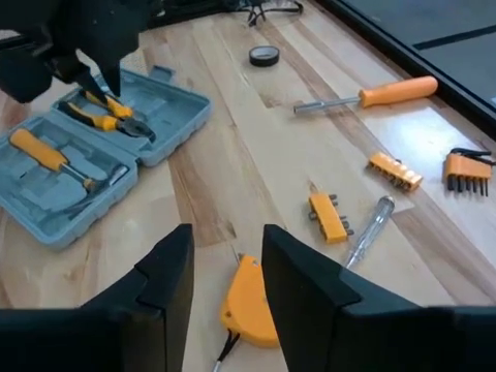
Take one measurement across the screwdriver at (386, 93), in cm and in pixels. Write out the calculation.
Actual span ~ 16.8 cm
Endpoints: (294, 112), (437, 84)
Span in the image = sqrt((437 - 294)**2 + (112 - 84)**2) = 146 px
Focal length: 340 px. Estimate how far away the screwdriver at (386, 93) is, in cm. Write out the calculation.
Depth = focal length * actual span / span in the image = 340 * 16.8 / 146 = 39.1 cm
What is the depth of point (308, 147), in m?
0.377
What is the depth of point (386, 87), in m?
0.400
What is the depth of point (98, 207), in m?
0.335
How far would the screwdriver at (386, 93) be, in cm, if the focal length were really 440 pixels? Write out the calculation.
Depth = focal length * actual span / span in the image = 440 * 16.8 / 146 = 50.6 cm
